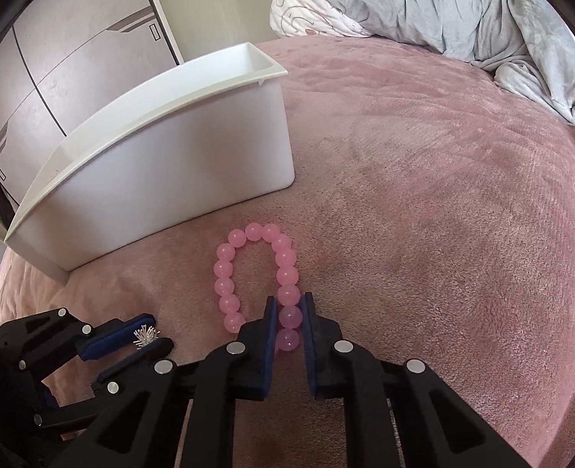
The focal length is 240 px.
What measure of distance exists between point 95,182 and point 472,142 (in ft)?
1.025

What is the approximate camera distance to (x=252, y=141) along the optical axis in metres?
0.141

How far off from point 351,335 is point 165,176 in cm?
14.6

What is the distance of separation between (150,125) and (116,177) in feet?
0.154

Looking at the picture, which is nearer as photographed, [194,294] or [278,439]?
[278,439]

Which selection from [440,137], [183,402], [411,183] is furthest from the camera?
[440,137]

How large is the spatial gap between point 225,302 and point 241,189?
3.36 inches

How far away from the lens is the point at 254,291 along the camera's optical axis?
127mm

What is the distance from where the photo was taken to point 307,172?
179 mm

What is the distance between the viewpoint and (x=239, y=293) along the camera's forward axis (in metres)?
0.128

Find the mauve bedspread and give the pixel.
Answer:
[424,202]

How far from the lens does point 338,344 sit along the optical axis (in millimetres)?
77

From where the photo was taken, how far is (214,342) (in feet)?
0.367

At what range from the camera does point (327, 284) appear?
118 millimetres

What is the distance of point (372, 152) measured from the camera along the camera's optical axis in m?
0.174

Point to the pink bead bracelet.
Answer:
(230, 271)

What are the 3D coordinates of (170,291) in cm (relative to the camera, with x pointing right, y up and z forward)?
(-7.6, -3.7, 13.6)

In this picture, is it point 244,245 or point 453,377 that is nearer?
point 453,377

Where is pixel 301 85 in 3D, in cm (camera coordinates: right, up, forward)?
(2.1, 23.1, 31.3)
